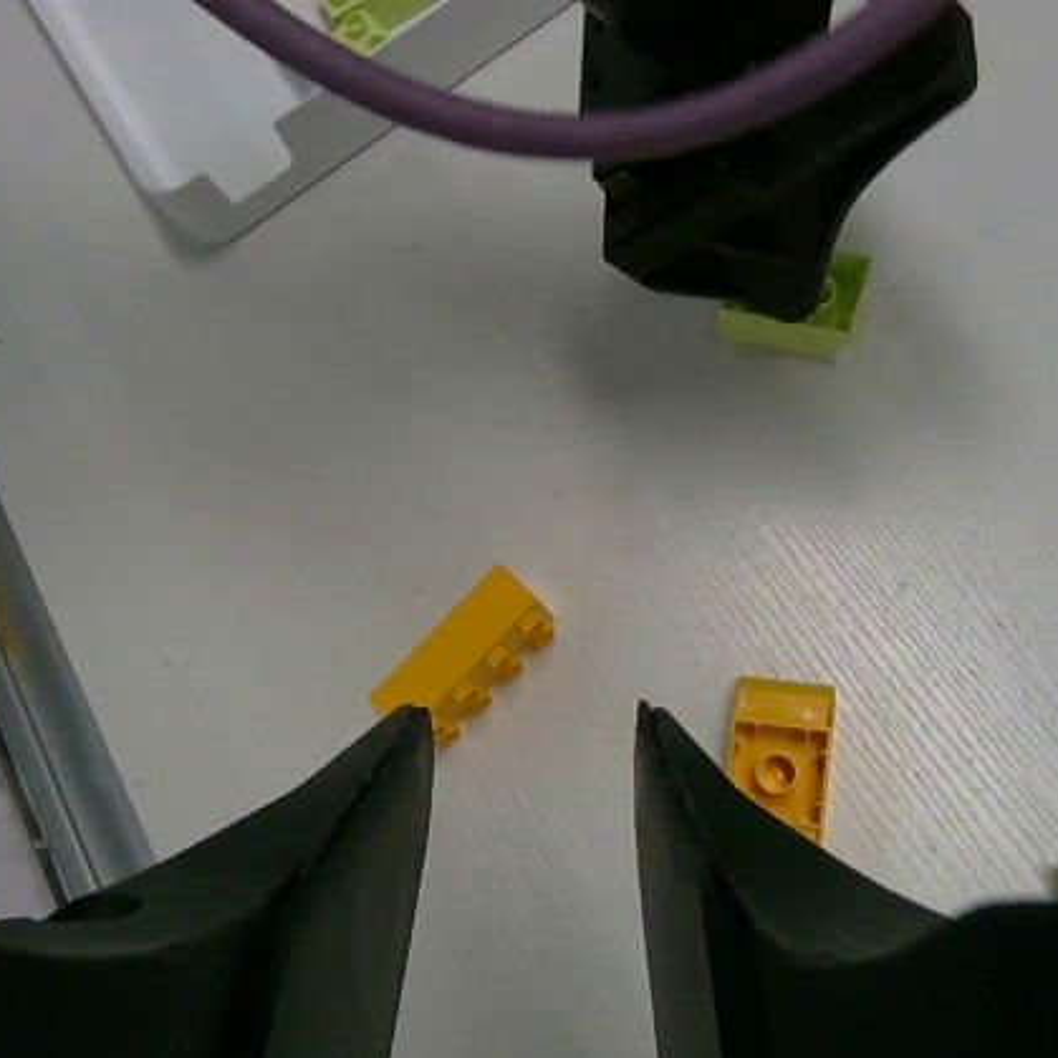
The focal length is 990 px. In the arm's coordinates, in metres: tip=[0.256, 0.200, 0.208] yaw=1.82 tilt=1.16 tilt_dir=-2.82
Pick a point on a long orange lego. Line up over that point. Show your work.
Long orange lego: at (465, 655)
Where the gripper would land: (651, 821)
Error right in the picture ≈ -0.058 m
Error up in the picture ≈ 0.052 m
Picture right, in the arm's axes = (cos(yaw), sin(yaw)) = (cos(1.82), sin(1.82)) = (-0.247, 0.969)
Picture up, in the arm's axes = (-sin(yaw), cos(yaw)) = (-0.969, -0.247)
Move = error right × picture right + error up × picture up = -0.058 × (-0.247, 0.969) + 0.052 × (-0.969, -0.247) = (-0.036, -0.069) m
New position = tip + move = (0.256, 0.200) + (-0.036, -0.069) = (0.220, 0.131) m
Distance to move = √((-0.036)² + (-0.069)²) = 0.078 m
Already lined up (within 0.02 m)? 0.078 ≥ 0.02, so no
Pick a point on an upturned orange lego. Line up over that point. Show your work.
Upturned orange lego: at (781, 753)
Where the gripper would land: (651, 821)
Error right in the picture ≈ 0.043 m
Error up in the picture ≈ 0.020 m
Picture right, in the arm's axes = (cos(yaw), sin(yaw)) = (cos(1.82), sin(1.82)) = (-0.247, 0.969)
Picture up, in the arm's axes = (-sin(yaw), cos(yaw)) = (-0.969, -0.247)
Move = error right × picture right + error up × picture up = 0.043 × (-0.247, 0.969) + 0.020 × (-0.969, -0.247) = (-0.030, 0.037) m
New position = tip + move = (0.256, 0.200) + (-0.030, 0.037) = (0.226, 0.237) m
Distance to move = √((-0.030)² + 0.037²) = 0.048 m
Already lined up (within 0.02 m)? 0.048 ≥ 0.02, so no
